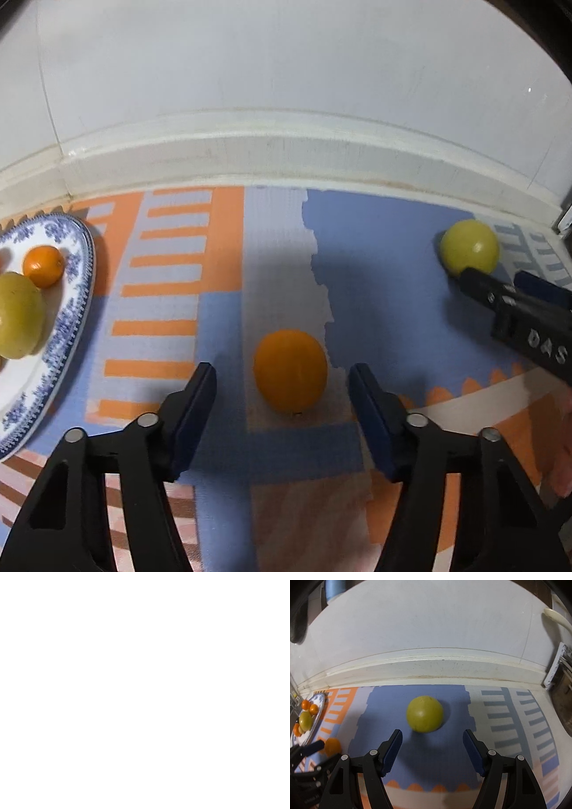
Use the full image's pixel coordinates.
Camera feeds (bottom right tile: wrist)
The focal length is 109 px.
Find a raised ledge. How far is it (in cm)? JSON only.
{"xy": [431, 668], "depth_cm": 21.2}
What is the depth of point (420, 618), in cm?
14.9
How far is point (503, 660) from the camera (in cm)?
19.2
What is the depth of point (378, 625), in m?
0.152
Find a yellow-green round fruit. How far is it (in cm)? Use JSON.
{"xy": [425, 713], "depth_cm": 12.1}
